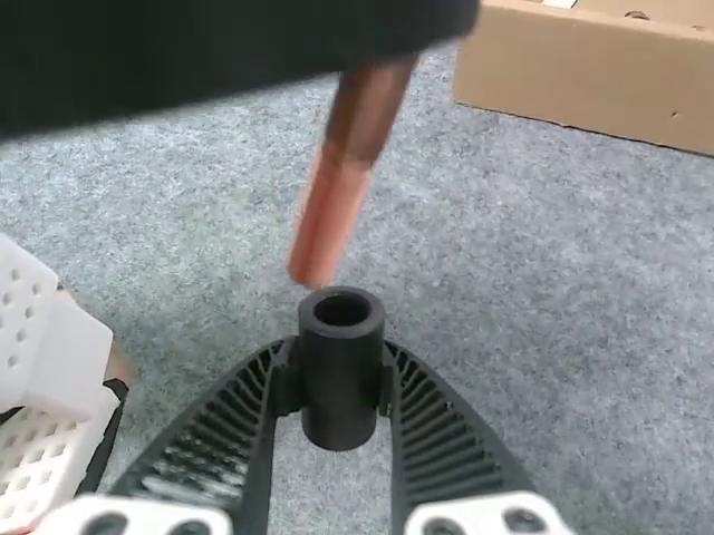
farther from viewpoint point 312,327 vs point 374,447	point 374,447
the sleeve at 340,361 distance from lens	10.8 cm
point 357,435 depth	12.4 cm
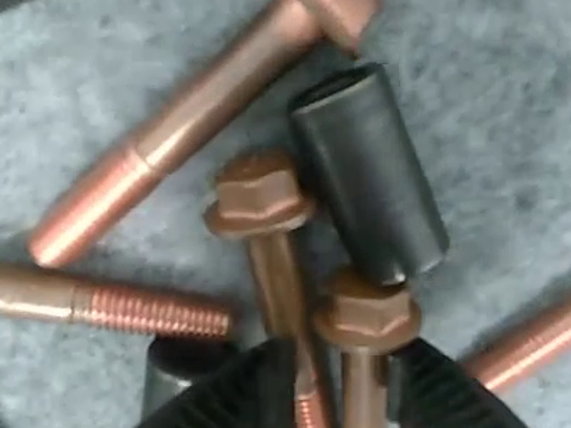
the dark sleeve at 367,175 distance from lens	10.1 cm
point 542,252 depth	12.2 cm
